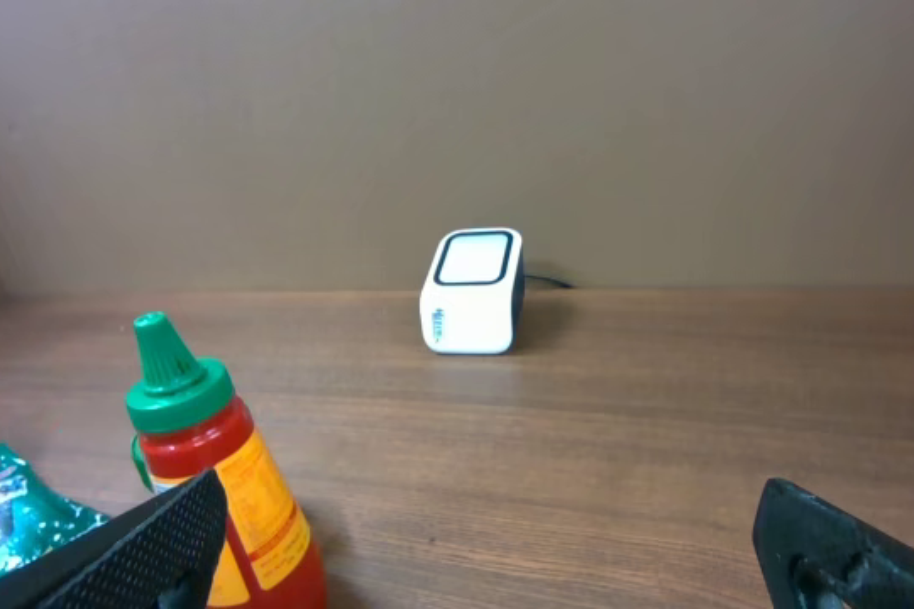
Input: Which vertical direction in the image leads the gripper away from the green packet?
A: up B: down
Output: A
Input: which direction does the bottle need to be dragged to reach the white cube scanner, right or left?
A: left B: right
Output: B
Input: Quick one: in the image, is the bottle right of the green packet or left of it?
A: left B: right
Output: B
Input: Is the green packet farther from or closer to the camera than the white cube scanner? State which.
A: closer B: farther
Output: A
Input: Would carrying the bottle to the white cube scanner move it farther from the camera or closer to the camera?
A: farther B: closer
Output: A
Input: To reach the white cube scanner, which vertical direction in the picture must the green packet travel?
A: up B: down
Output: A
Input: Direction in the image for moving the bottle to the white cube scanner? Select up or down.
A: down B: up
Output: B
